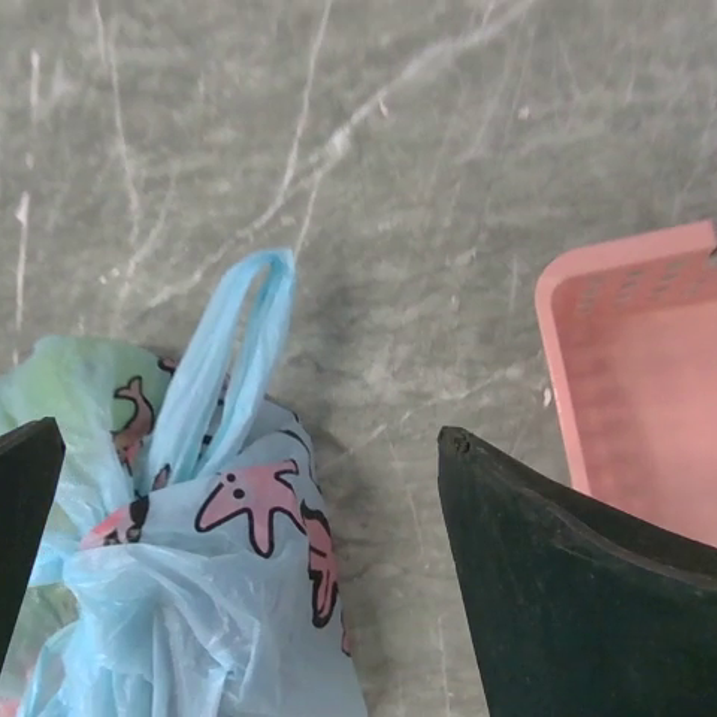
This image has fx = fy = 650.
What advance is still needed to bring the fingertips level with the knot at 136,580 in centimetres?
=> The approach-axis offset between the TCP and the knot at 136,580 is 1.9 cm.
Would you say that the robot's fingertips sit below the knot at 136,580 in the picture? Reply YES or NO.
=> NO.
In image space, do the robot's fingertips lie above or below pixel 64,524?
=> The robot's fingertips appear above pixel 64,524 in the 2D image.
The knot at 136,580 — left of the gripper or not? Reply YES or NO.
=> YES.
